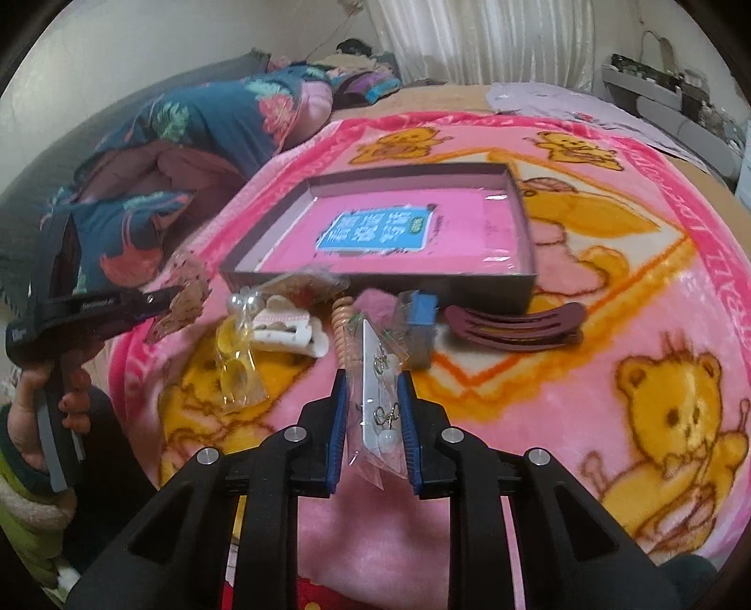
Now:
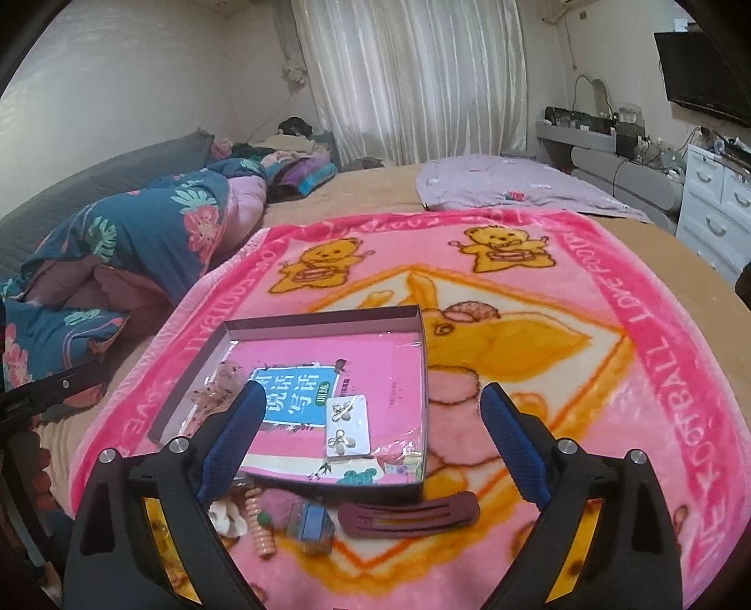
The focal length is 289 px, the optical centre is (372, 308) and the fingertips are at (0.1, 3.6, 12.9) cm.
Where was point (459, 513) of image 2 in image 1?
[568, 323]
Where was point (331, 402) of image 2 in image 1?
[425, 231]
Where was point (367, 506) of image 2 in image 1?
[472, 311]
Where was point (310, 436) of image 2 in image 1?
[406, 257]
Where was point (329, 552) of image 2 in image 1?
[429, 366]
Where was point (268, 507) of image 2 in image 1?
[365, 306]
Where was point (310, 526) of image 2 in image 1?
[422, 311]
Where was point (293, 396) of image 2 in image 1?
[385, 227]
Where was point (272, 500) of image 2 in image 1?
[370, 297]
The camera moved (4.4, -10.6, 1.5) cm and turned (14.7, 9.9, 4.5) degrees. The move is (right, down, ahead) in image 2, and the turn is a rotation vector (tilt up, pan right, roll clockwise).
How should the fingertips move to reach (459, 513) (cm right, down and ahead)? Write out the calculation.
Match in image 1: (568, 323)
Lens distortion: too large to triangulate
Depth ≈ 16.5 cm
Right of the camera ≈ 6.4 cm
Down from the camera ≈ 15.1 cm
Offset = (right, down, depth) - fingertips = (6.4, 15.1, 16.5) - (0.1, 3.6, 12.9) = (6.3, 11.5, 3.6) cm
Would the fingertips close on that exact spot? no
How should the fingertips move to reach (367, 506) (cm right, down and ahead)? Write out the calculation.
Match in image 1: (472, 311)
Lens distortion: too large to triangulate
Depth ≈ 18.9 cm
Right of the camera ≈ -0.4 cm
Down from the camera ≈ 15.6 cm
Offset = (right, down, depth) - fingertips = (-0.4, 15.6, 18.9) - (0.1, 3.6, 12.9) = (-0.5, 12.0, 6.0) cm
Would the fingertips close on that exact spot? no
